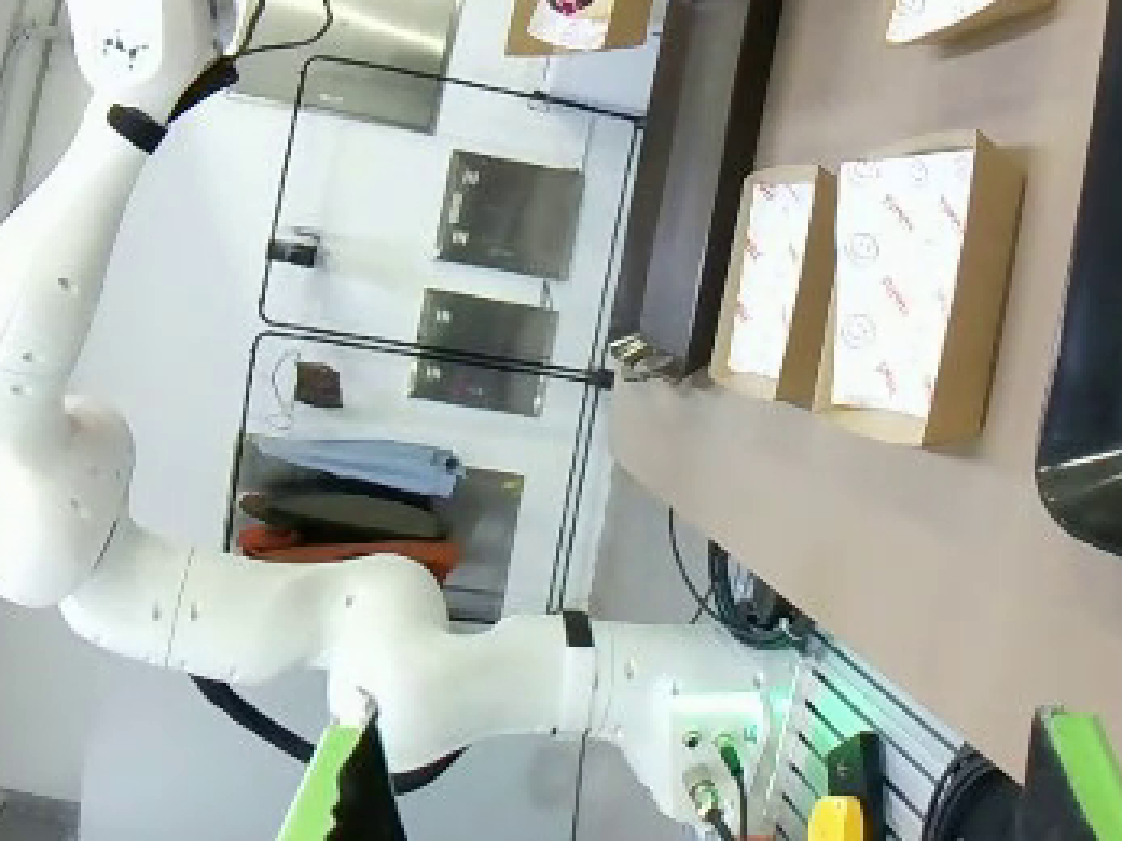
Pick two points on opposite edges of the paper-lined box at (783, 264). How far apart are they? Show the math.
Actual size ~ 14.6 cm
Opposite edges: (759, 397), (801, 168)
Size in the image = sqrt((801 - 759)**2 + (397 - 168)**2) = 233 px
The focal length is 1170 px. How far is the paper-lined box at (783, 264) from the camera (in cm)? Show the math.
Depth = focal length * actual size / size in the image = 1170 * 14.6 / 233 = 73.3 cm
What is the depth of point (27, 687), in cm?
387.4
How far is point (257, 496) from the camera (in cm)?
403.1
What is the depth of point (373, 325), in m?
4.235
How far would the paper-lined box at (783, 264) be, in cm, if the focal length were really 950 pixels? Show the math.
Depth = focal length * actual size / size in the image = 950 * 14.6 / 233 = 59.5 cm
